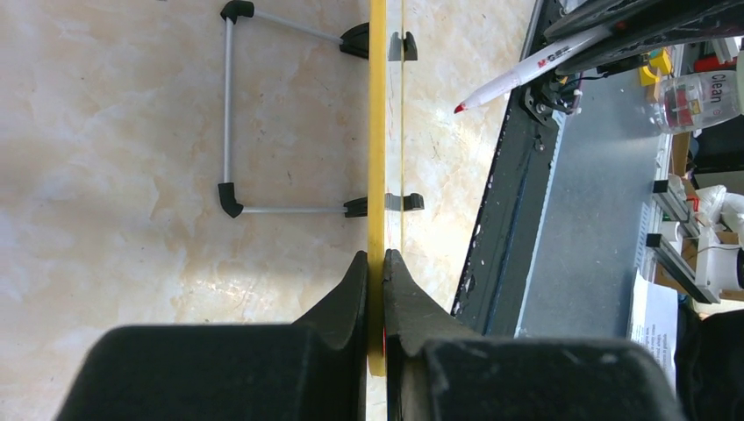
What lateral correction lines the TCP up with the marker at <561, 50>?

8.4 centimetres right

So how far away from us is the marker at <561, 50> in this picture?

Approx. 17.2 centimetres

